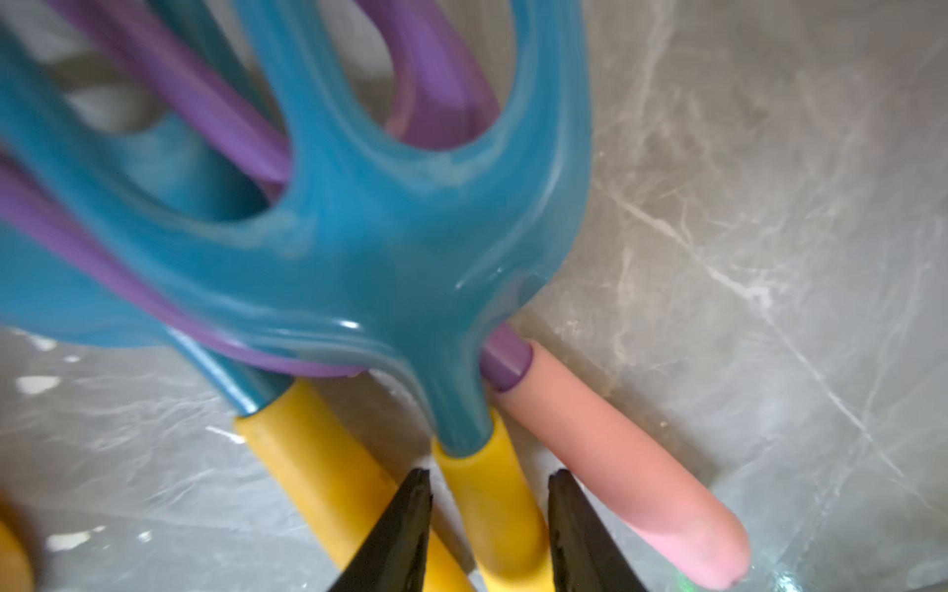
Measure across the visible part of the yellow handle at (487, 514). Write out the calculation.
Actual size ≈ 1.8 cm
Edge pixels: (464, 524), (532, 496)
Apparent size = √((532 - 464)² + (524 - 496)²) = 74 px
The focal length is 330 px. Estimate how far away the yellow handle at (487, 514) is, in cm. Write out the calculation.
Distance = focal length × actual size / apparent size = 330 × 1.8 / 74 = 8.0 cm
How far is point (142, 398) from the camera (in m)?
0.092
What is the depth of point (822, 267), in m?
0.100
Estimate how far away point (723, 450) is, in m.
0.119
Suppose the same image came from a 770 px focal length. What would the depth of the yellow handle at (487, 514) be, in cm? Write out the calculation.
Distance = focal length × actual size / apparent size = 770 × 1.8 / 74 = 18.7 cm
